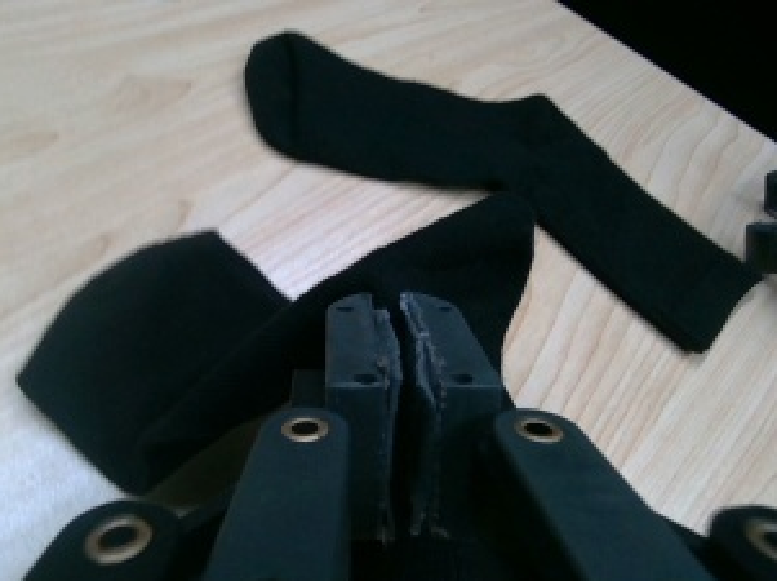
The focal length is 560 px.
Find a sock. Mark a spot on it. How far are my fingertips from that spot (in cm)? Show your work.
Where the fingertips would meet: at (381, 347), depth ≈ 11.4 cm
Sock: at (357, 122), depth ≈ 26.3 cm
Ahead = object depth − fingertip depth = 26.3 − 11.4 = 14.9 cm
Right of the fingertips ≈ 0.2 cm
Down from the fingertips ≈ -9.6 cm
Total distance = √(ahead² + right² + down²) = √(14.9² + 0.2² + (-9.6)²) = 17.7 cm
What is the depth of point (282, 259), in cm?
21.4
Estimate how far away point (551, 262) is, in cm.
24.5
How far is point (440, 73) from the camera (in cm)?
31.6
